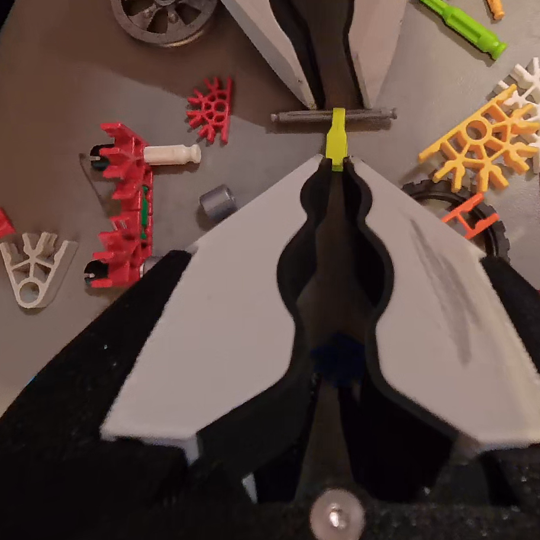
Please estimate how far pixel (79, 424) lies from the yellow-green clip seen at (336, 137). (Unit: centimeters) No need to be exact. Answer: approx. 11 cm
I'd like to know the distance between the grey rod seen at (366, 116) and pixel (87, 217). (Unit: centimeters) No need to be exact. Answer: approx. 10 cm
How far into the scene is the yellow-green clip seen at (336, 137), counting from the camera? (Unit: centimeters) No need to be exact. Answer: approx. 14 cm
